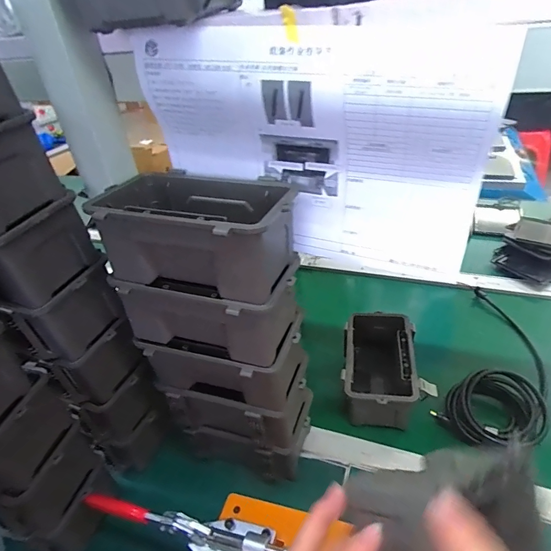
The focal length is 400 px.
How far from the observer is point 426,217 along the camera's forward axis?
1.143ft

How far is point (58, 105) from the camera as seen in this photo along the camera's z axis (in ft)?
1.279

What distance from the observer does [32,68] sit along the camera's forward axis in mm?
372

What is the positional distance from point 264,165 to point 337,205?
8.0cm

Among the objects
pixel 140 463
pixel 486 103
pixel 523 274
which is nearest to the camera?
pixel 486 103

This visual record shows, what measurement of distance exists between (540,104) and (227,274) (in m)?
2.751

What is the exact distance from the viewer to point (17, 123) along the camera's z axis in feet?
1.062

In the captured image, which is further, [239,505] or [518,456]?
[239,505]

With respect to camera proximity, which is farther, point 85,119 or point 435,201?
point 85,119

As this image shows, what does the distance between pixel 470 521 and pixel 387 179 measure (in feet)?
0.843

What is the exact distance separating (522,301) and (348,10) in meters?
0.671

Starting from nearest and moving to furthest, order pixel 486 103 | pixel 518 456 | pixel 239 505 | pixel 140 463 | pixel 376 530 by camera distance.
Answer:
pixel 376 530
pixel 486 103
pixel 518 456
pixel 239 505
pixel 140 463

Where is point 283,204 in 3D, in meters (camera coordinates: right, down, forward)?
(0.007, -0.059, 0.331)

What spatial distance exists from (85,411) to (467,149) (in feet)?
1.565

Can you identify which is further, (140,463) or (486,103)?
(140,463)

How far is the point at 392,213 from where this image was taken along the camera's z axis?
0.362 m

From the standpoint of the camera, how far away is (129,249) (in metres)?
0.367

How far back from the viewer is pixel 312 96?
31.0 cm

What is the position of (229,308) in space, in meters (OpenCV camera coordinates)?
(-0.039, 0.028, 0.342)

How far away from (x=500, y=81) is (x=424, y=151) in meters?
0.070

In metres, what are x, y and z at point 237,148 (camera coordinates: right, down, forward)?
(-0.036, -0.121, 0.381)

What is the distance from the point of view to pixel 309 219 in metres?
0.396

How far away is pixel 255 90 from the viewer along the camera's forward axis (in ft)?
1.071
